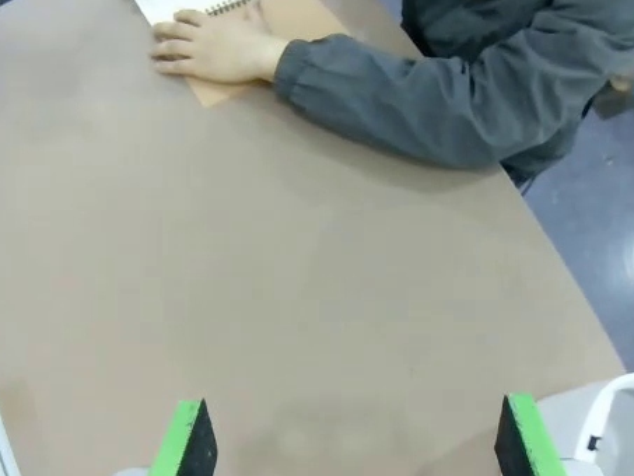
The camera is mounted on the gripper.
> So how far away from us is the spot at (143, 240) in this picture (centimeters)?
Close to 49.3 cm.
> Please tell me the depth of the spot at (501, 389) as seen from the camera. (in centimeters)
Its depth is about 44.6 cm.
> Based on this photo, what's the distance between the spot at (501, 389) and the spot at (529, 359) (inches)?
Estimated: 1.7 in.
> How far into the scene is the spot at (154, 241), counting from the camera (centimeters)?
Estimated at 49.3 cm.
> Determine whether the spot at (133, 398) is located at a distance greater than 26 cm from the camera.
Yes.
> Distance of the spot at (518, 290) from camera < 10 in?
No.
